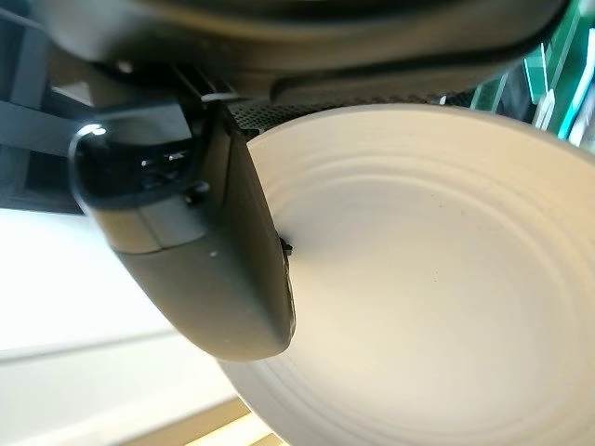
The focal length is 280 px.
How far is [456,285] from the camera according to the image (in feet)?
0.376

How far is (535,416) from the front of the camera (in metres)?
0.123

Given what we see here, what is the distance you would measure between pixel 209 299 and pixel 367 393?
14.9cm

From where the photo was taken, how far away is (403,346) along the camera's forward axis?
13.8 cm

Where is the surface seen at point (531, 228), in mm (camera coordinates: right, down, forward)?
(72, -1, 86)

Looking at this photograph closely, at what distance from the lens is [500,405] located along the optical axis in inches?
5.10

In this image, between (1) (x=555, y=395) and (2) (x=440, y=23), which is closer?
(2) (x=440, y=23)

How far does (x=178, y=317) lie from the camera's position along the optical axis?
7.6cm

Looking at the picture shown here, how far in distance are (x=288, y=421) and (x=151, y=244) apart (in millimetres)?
181

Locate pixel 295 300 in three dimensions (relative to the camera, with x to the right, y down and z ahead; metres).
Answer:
(0.000, 0.038, 0.151)

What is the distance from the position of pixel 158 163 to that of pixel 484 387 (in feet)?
0.533

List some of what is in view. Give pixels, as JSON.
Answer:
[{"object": "held plate", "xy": [428, 280]}]

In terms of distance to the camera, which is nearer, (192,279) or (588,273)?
(192,279)

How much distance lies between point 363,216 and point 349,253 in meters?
0.019

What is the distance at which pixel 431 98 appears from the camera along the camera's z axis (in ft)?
0.218

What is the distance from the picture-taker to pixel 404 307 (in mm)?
129

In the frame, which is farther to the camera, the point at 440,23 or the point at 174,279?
the point at 174,279

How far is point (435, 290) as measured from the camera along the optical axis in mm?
120
